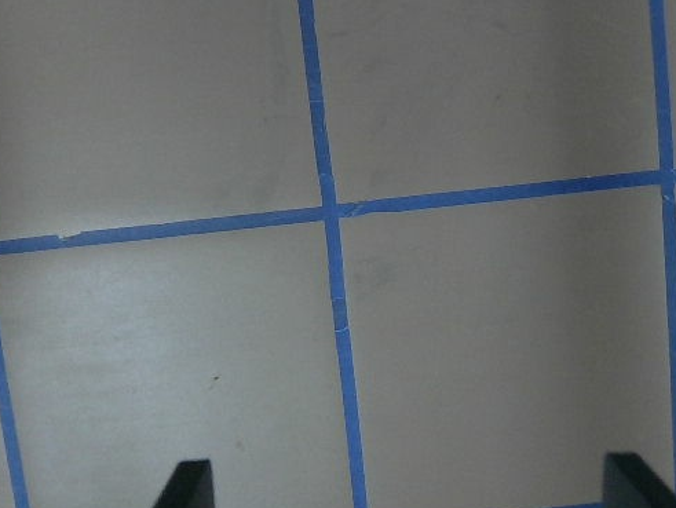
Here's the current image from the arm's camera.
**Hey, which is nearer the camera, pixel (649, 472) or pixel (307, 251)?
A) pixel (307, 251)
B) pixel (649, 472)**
B) pixel (649, 472)

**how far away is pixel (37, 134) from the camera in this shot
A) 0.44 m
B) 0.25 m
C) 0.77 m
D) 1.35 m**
A) 0.44 m

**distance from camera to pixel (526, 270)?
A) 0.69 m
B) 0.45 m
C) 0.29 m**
B) 0.45 m

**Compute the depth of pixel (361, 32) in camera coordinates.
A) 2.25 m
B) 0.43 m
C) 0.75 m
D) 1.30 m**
B) 0.43 m

